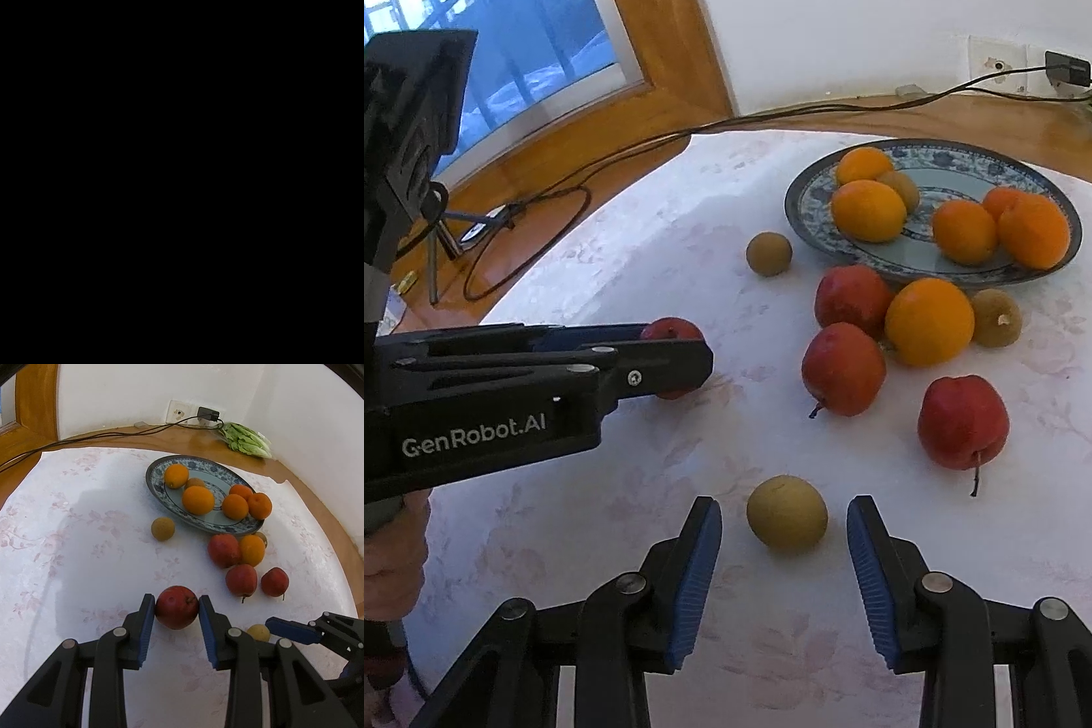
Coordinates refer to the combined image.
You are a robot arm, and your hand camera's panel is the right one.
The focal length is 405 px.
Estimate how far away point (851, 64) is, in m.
0.38
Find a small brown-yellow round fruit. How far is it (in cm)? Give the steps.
Position in the image: (786, 511)
Opposite edges: (758, 485), (817, 544)
Size in the image = sqrt((817 - 758)^2 + (544 - 485)^2) = 83 px
True size ≈ 2.6 cm
Distance from the camera = focal length * true size / size in the image = 405 * 2.6 / 83 = 12.7 cm
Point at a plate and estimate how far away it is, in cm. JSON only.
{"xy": [938, 186], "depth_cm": 22.6}
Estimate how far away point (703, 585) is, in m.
0.09
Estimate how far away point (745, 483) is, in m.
0.15
